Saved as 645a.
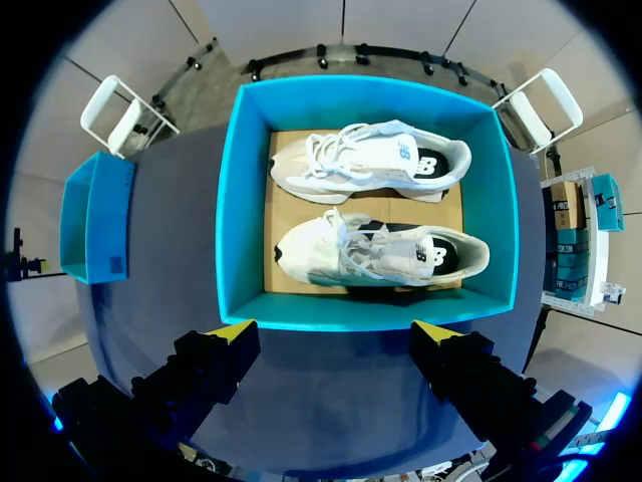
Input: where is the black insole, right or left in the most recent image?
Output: Right.
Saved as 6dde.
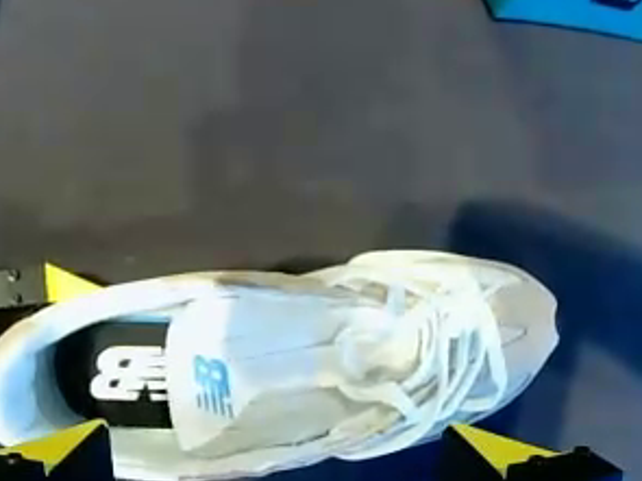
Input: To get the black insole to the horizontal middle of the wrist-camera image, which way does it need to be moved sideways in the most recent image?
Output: Right.
